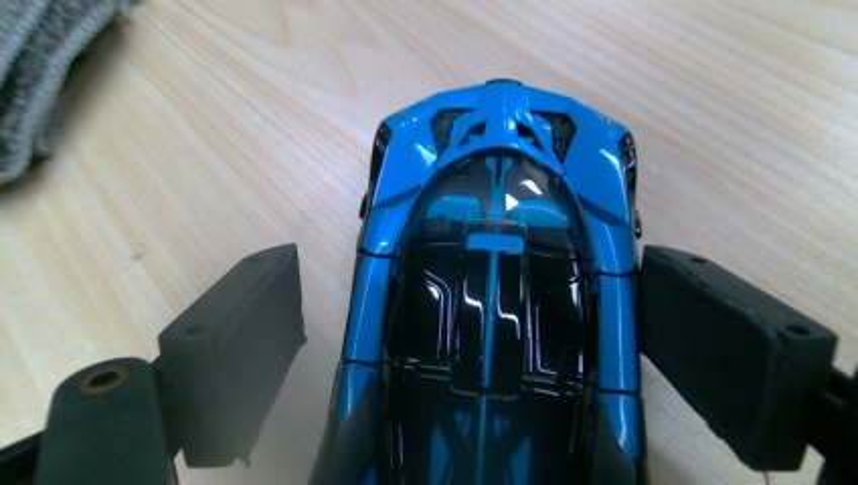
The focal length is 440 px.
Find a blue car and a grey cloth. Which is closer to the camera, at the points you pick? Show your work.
Blue car: at (486, 397), depth ≈ 7.3 cm
Grey cloth: at (49, 27), depth ≈ 16.1 cm
Depths: 7.3 < 16.1
Answer: blue car
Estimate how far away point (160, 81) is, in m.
0.170
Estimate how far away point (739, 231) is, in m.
0.121
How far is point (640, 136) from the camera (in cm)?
13.7
